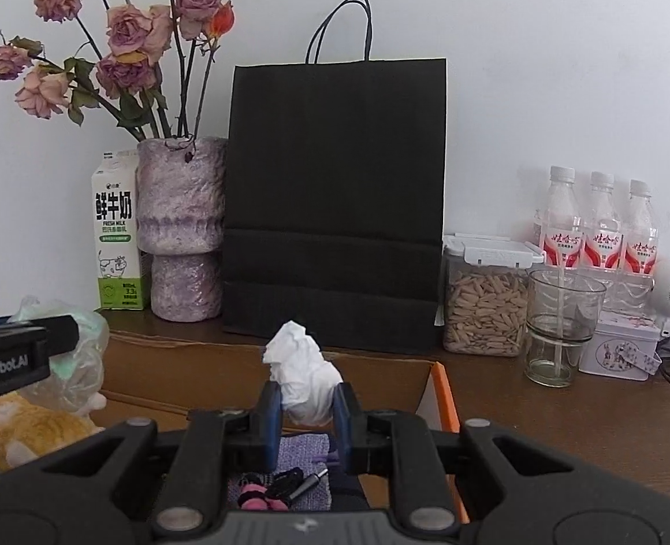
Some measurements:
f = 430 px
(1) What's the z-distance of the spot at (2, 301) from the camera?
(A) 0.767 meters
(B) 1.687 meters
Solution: A
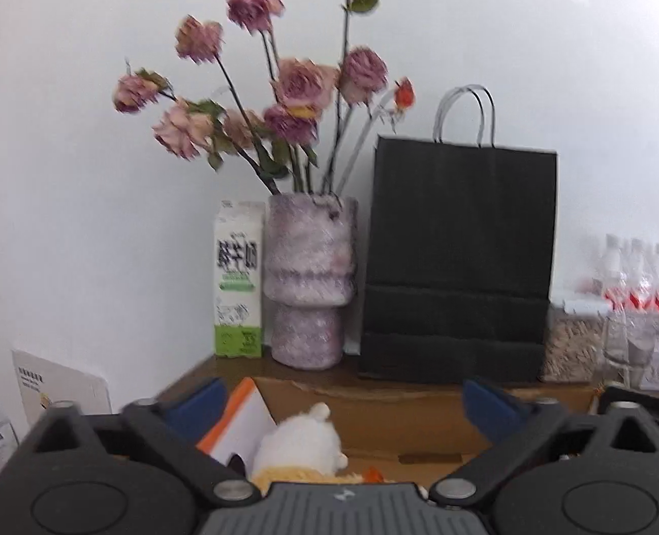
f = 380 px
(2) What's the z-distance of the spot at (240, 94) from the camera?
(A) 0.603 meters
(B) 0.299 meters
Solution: A
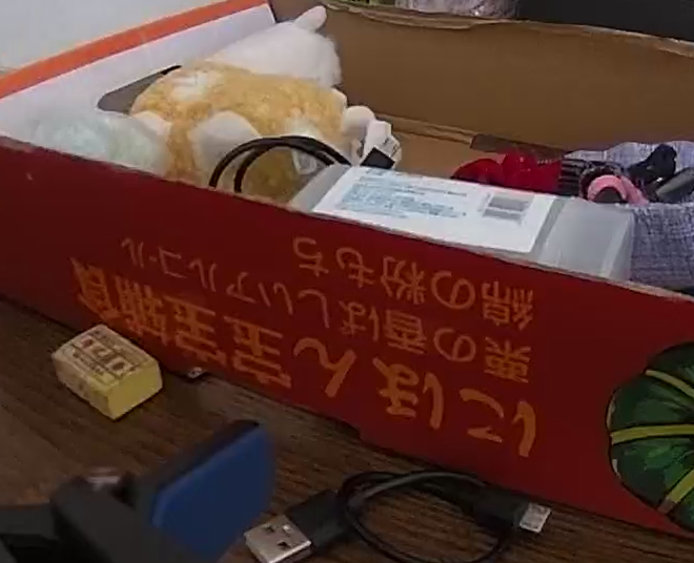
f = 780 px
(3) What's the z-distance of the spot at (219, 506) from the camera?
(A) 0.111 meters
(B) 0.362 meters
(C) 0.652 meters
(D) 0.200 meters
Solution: A
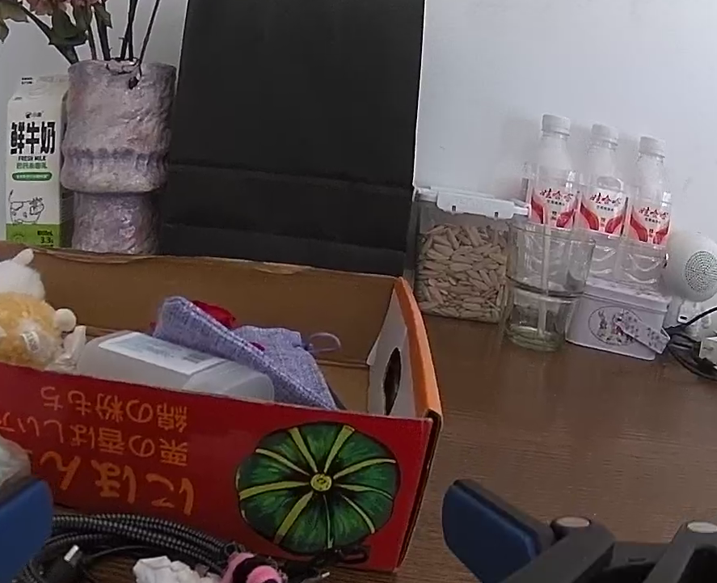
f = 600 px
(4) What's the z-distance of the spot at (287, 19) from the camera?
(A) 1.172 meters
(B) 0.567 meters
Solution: B
